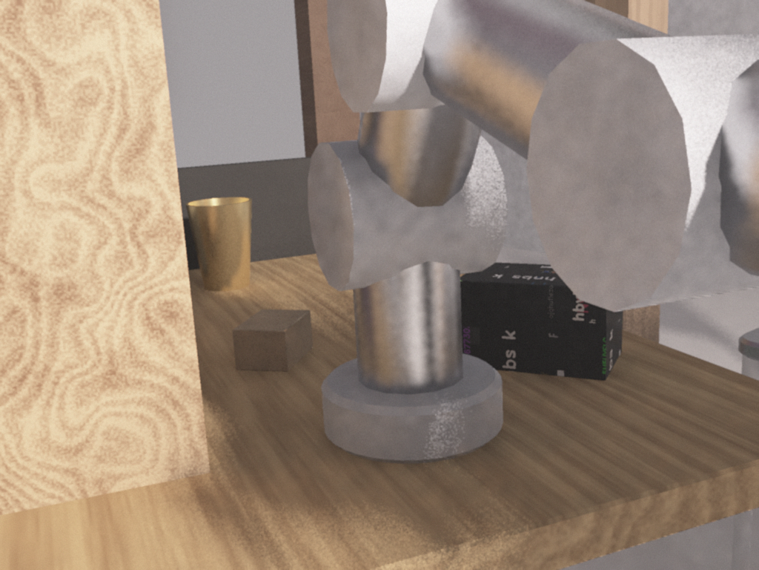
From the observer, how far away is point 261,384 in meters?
0.62

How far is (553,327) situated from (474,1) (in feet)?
0.99

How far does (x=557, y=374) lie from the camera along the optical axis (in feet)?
1.98

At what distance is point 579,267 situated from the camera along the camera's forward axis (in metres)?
0.28

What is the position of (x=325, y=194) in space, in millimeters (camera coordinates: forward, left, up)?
(481, 32, 53)

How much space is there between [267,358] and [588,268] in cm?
40.7

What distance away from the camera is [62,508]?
0.45 metres

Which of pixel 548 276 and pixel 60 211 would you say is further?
pixel 548 276

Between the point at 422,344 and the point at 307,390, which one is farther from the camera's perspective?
the point at 307,390

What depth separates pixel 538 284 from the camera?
0.59 m

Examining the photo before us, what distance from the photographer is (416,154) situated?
0.43 meters

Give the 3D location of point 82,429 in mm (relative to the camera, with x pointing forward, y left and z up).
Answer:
(449, 162, -79)

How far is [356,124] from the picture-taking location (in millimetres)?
2036

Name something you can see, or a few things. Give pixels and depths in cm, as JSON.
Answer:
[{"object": "box", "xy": [536, 323], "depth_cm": 60.1}]

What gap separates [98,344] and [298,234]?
662mm

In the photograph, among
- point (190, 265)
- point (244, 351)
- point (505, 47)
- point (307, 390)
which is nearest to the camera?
point (505, 47)

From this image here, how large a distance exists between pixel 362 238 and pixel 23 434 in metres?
0.21

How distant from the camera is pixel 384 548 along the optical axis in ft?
1.28
